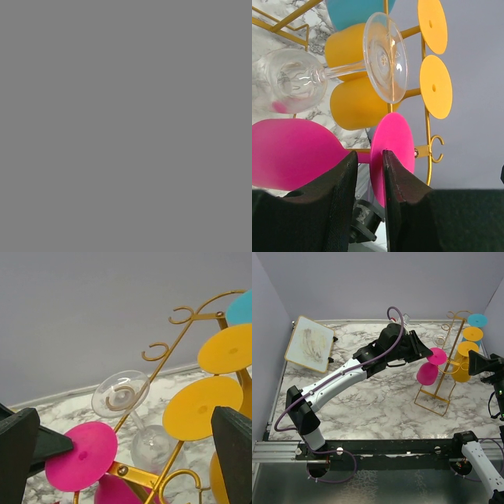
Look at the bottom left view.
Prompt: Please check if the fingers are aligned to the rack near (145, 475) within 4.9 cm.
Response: No

